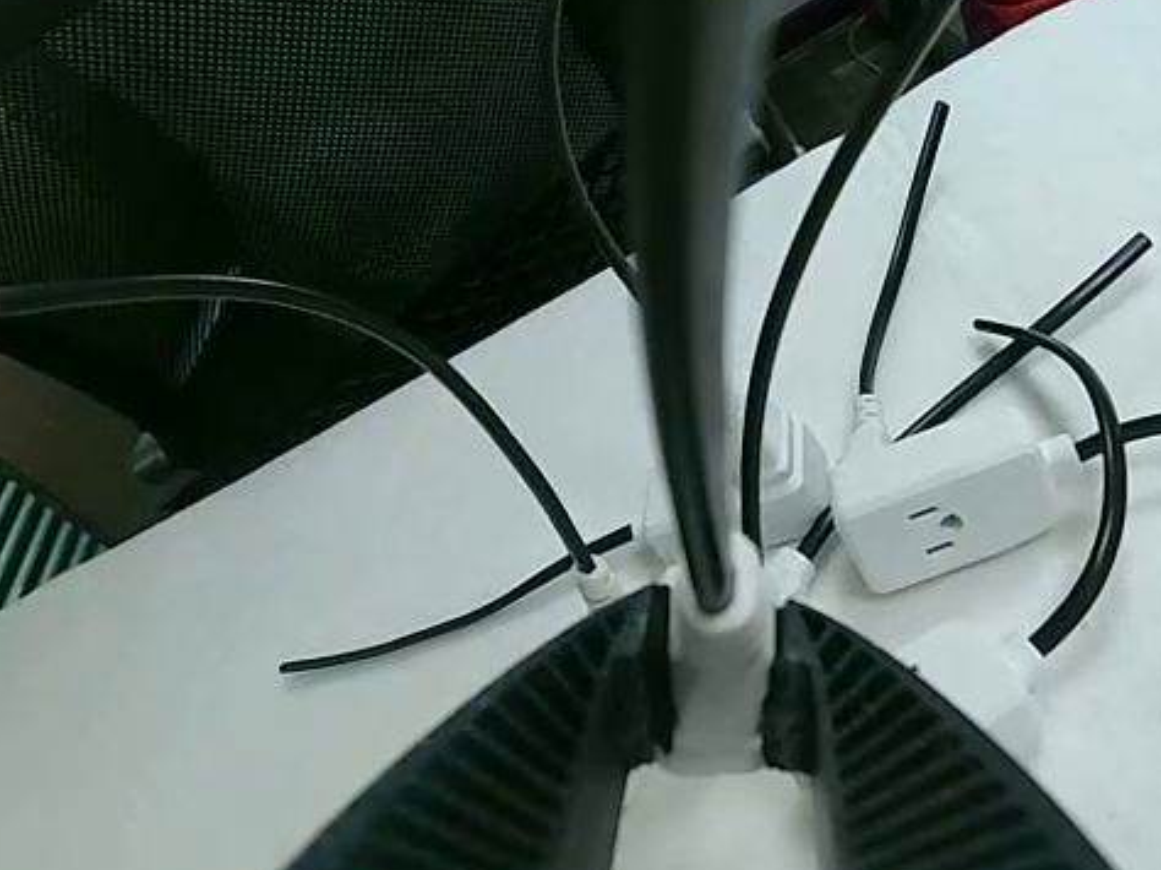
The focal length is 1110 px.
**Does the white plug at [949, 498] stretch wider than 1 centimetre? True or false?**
True.

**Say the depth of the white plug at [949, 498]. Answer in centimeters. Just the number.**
25.8

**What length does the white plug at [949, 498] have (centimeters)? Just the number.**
5.8

